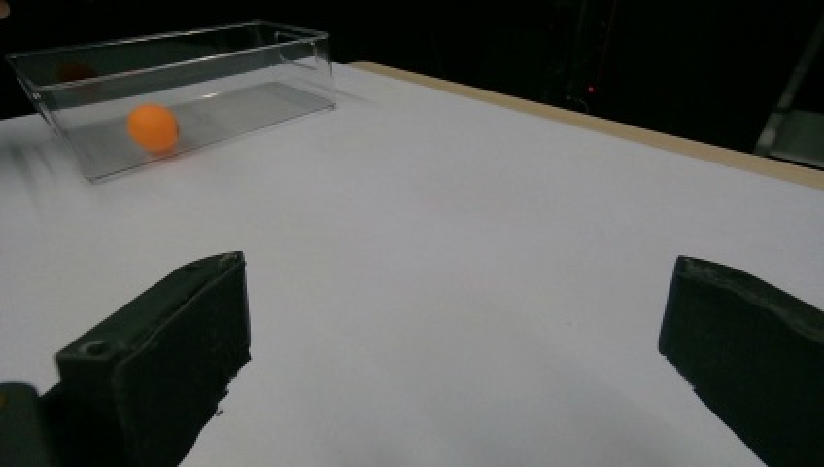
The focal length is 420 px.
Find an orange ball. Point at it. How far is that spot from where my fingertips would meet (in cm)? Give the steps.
Where the fingertips would meet: pixel (444, 258), depth ≈ 11.2 cm
Orange ball: pixel (152, 121), depth ≈ 35.2 cm
Ahead = object depth − fingertip depth = 35.2 − 11.2 = 24.0 cm
Right of the fingertips ≈ -22.6 cm
Down from the fingertips ≈ -10.0 cm
Distance = √(ahead² + right² + down²) = √(24.0² + (-22.6)² + (-10.0)²) = 34.4 cm
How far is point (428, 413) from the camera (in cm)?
17.1
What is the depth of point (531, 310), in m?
0.216
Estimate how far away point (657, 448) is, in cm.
15.6
